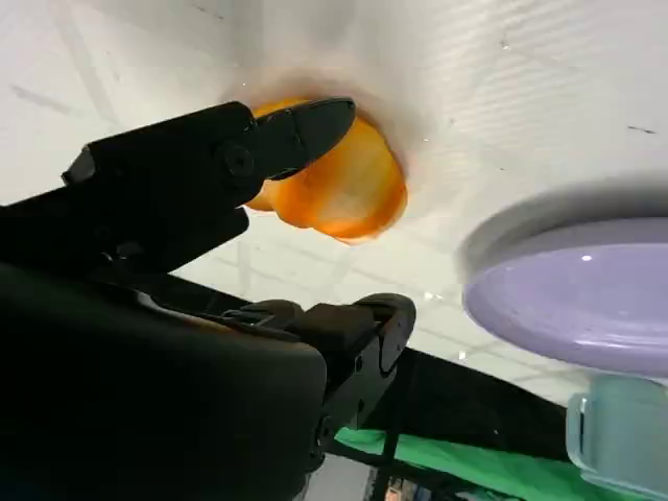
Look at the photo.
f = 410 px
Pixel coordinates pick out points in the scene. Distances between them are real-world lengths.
Based on this photo, what's the distance between point <409, 376> and point <551, 156>?
771 millimetres

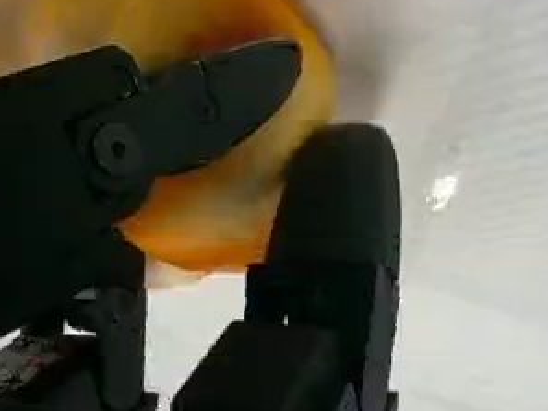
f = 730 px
Based on this photo, what's the distance between point <452, 166> and point <541, 389>?
121 millimetres

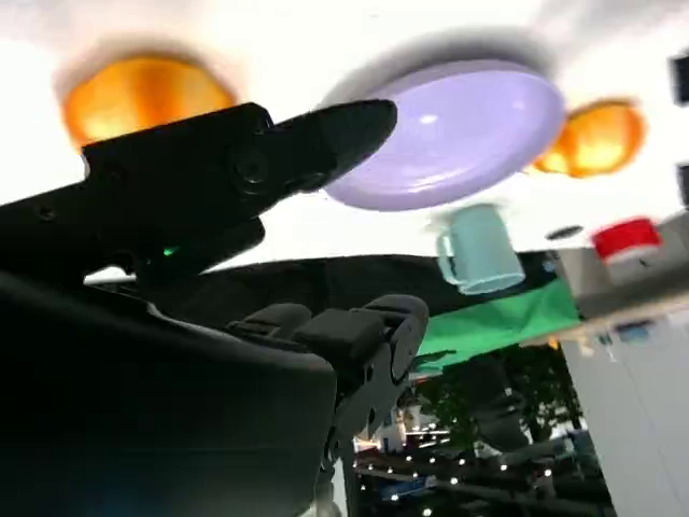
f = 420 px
Based on this photo, what's the distance between point <265, 298> and point <533, 275>?
754 millimetres

